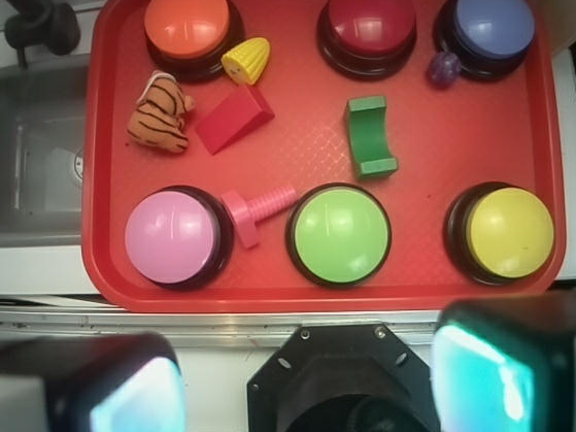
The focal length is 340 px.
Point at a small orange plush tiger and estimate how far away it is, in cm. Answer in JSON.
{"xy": [157, 124], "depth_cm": 26.9}
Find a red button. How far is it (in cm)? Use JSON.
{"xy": [372, 11], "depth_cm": 26.4}
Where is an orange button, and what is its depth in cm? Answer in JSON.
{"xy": [187, 19], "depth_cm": 26.2}
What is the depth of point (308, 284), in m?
0.29
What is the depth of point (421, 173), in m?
0.29
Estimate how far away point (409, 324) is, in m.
0.29
